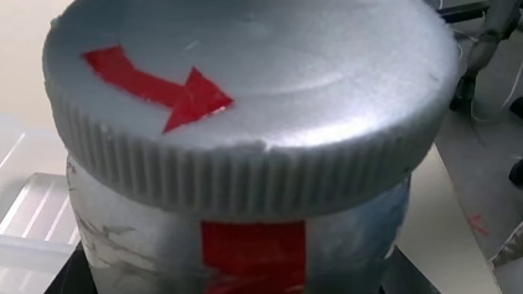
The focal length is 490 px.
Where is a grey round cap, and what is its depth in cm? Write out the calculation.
Location: (317, 68)
Endpoints: (46, 88), (452, 88)
Span in the image = 452 − 46 = 406 px
Actual span ≈ 5.0 cm
Distance from the camera = focal length × actual span / span in the image = 490 × 5.0 / 406 = 6.0 cm
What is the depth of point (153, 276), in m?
0.068
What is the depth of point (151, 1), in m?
0.073
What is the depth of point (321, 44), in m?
0.065
